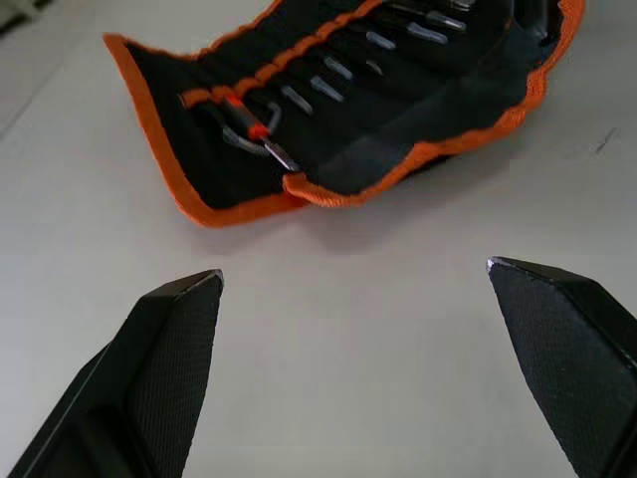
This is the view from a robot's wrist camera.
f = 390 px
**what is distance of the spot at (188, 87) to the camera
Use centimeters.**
21.4 cm

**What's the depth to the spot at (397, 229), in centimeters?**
14.9 cm

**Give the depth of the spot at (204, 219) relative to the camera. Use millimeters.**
157 mm

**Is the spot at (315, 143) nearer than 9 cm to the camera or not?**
no

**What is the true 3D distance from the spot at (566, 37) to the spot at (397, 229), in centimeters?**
10.5 cm

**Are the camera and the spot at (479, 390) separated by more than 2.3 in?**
yes

